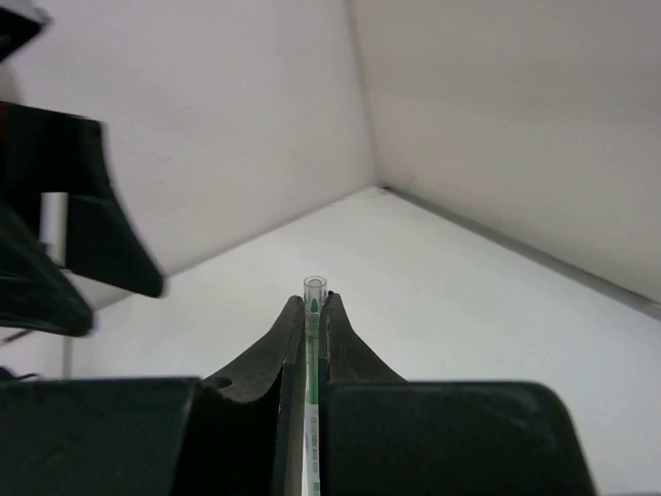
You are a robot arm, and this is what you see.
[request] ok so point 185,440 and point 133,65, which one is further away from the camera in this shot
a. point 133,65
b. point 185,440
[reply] a.
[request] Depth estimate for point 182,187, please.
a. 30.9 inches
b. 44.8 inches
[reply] a.
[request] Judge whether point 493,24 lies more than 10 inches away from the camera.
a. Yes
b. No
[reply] a.
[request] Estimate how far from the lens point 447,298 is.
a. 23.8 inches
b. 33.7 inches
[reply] a.
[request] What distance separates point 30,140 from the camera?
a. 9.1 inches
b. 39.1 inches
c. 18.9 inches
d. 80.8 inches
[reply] a.
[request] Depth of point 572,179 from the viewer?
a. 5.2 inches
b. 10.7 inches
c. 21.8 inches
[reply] c.
